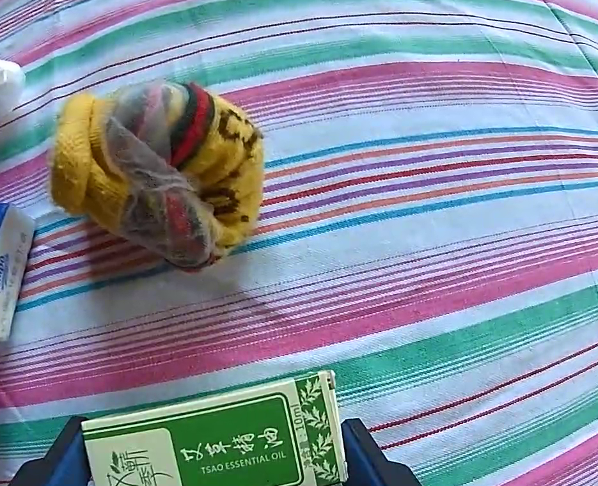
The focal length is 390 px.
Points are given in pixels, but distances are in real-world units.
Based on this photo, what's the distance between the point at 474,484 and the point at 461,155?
Around 12.6 centimetres.
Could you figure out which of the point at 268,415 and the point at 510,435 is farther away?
The point at 510,435.
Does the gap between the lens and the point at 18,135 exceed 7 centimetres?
Yes.
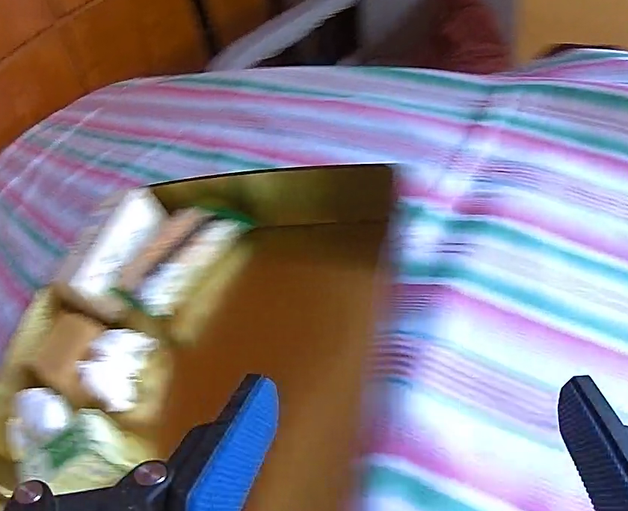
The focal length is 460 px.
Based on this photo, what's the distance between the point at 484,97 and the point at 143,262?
Around 33.6 centimetres.
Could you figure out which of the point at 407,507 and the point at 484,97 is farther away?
The point at 484,97.
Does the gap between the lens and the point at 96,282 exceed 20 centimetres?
Yes.
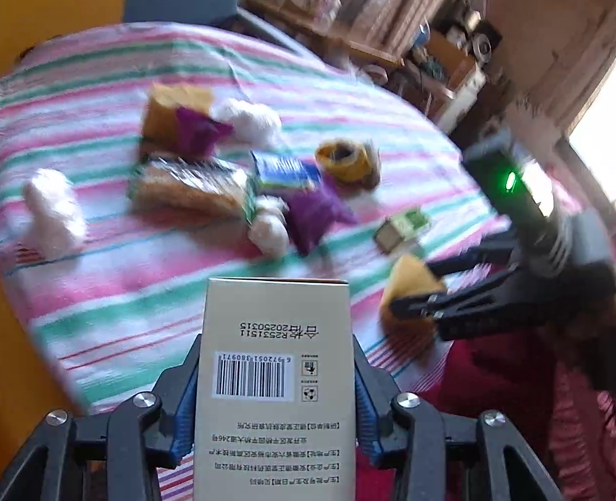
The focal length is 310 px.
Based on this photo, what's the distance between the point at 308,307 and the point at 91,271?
Around 16.5 centimetres.
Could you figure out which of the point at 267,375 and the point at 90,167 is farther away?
The point at 90,167.
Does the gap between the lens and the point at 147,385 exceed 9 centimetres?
Yes.
